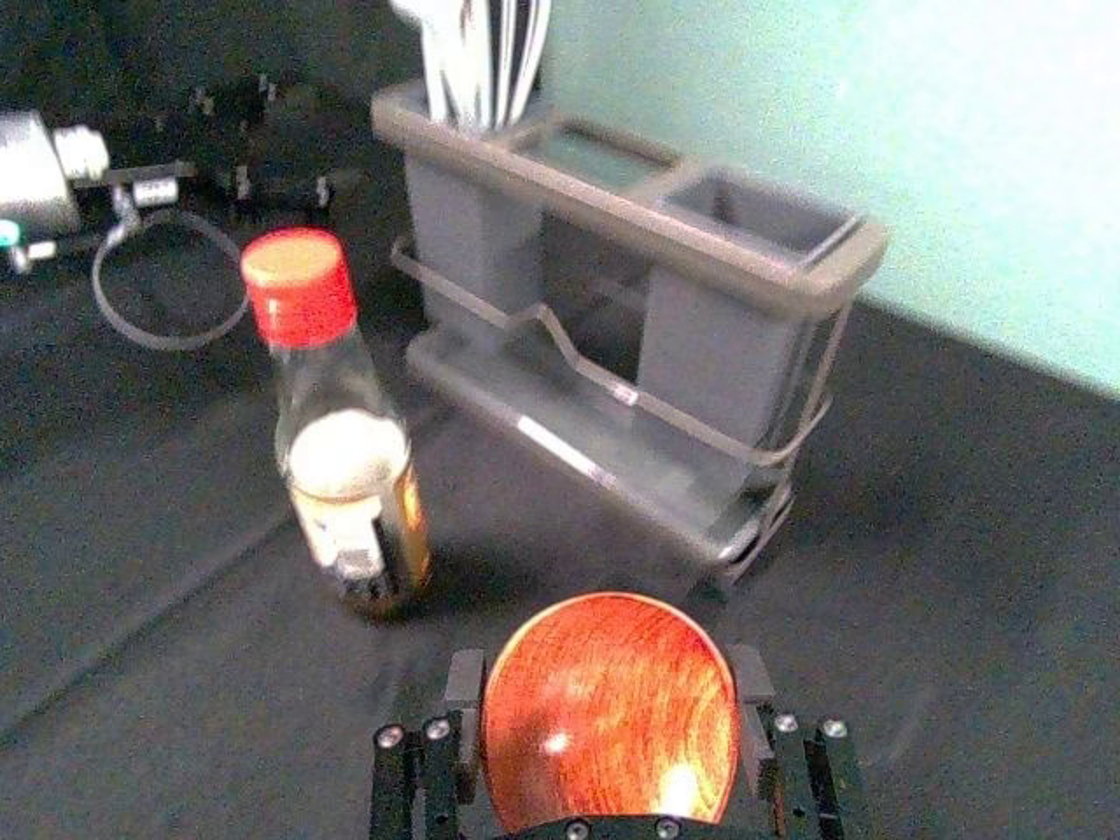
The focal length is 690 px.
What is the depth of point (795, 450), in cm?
29.9
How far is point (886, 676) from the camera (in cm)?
30.1
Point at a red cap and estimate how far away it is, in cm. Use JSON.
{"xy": [293, 270], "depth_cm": 19.9}
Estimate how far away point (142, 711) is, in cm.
28.1
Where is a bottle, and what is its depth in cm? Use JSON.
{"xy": [343, 455], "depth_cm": 24.1}
